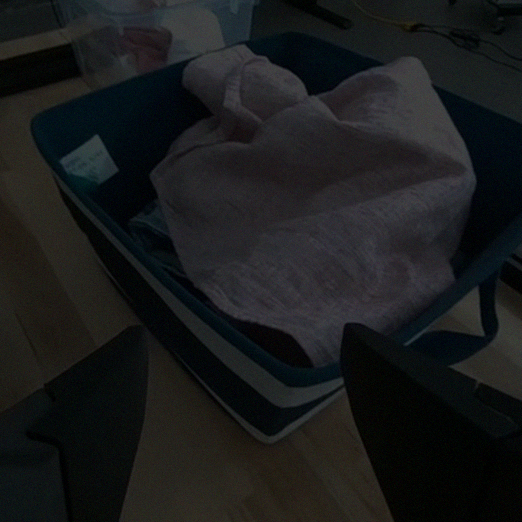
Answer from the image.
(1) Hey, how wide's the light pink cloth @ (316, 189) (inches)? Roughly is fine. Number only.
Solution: 9
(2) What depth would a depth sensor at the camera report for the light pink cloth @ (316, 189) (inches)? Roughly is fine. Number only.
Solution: 12
